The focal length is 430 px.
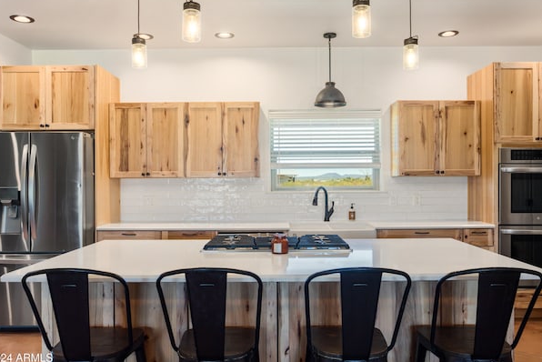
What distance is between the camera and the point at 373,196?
4.60m

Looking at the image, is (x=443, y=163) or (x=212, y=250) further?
(x=443, y=163)

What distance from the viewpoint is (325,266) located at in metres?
2.07

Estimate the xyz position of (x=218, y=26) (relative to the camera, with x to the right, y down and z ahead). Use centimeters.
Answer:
(-48, -141, 395)

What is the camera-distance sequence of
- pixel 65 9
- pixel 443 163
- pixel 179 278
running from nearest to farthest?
pixel 179 278 → pixel 65 9 → pixel 443 163

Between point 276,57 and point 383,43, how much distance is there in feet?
3.72

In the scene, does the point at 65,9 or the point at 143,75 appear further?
the point at 143,75

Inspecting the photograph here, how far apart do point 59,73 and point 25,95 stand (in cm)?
38

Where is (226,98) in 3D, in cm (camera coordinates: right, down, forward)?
(-47, -89, 463)

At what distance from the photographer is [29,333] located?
3801 millimetres

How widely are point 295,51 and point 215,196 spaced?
179 centimetres

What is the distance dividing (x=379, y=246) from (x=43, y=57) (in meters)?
4.08

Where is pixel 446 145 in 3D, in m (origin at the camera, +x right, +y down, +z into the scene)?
(1.73, -0.35, 4.22)

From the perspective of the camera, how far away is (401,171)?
14.0 feet

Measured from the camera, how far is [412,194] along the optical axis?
459cm

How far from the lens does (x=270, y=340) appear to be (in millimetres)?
2177

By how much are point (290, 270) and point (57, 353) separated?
3.46ft

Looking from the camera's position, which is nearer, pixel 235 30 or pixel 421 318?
pixel 421 318

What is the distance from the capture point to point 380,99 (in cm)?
460

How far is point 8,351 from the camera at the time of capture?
339 centimetres

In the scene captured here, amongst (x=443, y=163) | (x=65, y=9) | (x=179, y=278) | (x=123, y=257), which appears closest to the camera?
(x=179, y=278)

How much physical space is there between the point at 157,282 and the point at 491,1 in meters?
3.31

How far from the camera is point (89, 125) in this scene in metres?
4.09
